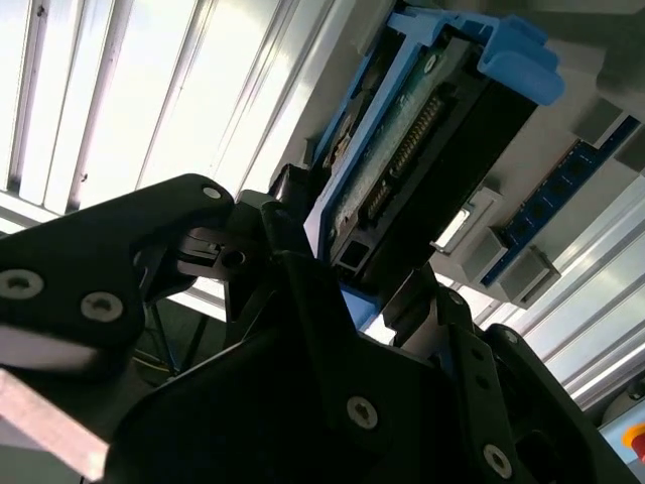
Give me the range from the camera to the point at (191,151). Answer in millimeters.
261 mm
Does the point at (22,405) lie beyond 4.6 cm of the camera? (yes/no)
yes
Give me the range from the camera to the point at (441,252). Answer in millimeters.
274 mm
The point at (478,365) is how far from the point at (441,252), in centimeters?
19.1 cm
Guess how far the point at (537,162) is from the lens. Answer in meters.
0.249 m
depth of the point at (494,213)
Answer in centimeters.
25.8 cm
